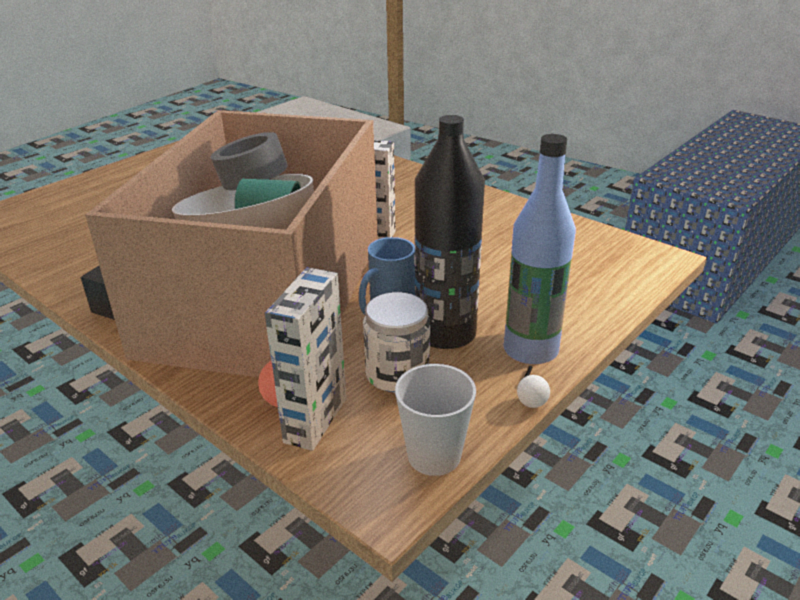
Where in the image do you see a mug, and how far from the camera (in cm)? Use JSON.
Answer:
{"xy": [387, 270], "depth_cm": 98.8}

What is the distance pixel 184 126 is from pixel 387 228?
3230 millimetres

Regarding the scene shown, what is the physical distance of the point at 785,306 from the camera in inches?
99.28

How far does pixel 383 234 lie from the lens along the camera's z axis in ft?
4.079

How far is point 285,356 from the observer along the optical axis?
0.768m

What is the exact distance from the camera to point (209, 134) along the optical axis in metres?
1.131

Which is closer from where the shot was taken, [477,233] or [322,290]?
[322,290]

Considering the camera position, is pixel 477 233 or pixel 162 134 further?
pixel 162 134

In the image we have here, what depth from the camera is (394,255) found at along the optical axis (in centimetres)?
104.7

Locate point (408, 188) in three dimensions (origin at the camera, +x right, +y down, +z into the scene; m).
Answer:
(0.017, -0.221, 1.431)

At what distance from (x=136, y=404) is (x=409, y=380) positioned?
5.156 feet

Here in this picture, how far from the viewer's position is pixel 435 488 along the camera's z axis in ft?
2.582

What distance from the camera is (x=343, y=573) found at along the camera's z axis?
1649mm

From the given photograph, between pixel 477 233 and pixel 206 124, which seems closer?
pixel 477 233

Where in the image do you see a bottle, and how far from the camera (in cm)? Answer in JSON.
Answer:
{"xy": [540, 262], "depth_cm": 87.8}

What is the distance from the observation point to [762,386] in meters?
2.170

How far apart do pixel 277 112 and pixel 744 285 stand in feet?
6.014

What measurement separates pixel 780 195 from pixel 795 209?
36.8 centimetres

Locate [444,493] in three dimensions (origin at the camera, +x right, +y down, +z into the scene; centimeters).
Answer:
(4.8, 21.0, 78.1)
